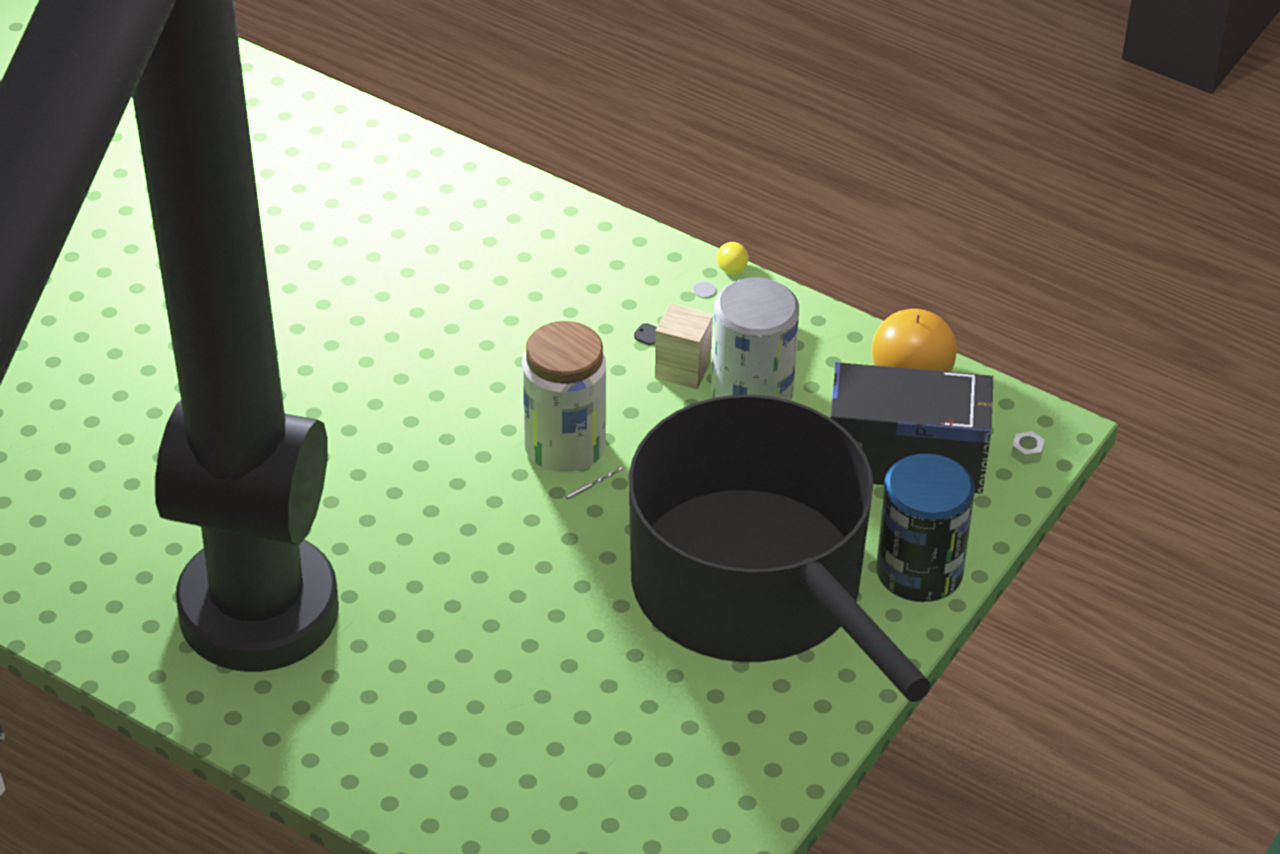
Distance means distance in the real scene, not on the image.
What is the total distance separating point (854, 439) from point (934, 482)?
3.05 inches

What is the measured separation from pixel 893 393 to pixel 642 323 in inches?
11.04

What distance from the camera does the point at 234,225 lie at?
2134 mm

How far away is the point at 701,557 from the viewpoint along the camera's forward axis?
8.336ft

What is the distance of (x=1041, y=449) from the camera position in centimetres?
262.2

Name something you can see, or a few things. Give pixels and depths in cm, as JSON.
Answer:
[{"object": "can", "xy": [924, 527], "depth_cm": 244.4}, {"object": "nut", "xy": [1027, 442], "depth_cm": 264.0}]

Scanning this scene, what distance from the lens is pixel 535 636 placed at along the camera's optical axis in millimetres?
2482

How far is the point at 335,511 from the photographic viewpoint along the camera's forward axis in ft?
8.46

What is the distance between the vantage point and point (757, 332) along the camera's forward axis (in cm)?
258.5

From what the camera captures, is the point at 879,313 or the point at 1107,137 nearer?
the point at 879,313

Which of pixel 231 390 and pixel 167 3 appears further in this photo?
pixel 231 390

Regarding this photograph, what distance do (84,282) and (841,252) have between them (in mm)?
1276

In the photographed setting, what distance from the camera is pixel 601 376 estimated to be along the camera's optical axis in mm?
2550

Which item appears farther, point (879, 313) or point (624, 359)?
point (879, 313)

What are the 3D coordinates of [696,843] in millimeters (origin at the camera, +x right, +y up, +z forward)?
(44, -324, 2336)

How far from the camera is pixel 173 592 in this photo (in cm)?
251.1

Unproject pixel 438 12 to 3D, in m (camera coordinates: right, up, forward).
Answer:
(-0.277, 0.570, 4.125)

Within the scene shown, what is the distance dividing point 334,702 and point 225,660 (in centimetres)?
9.6
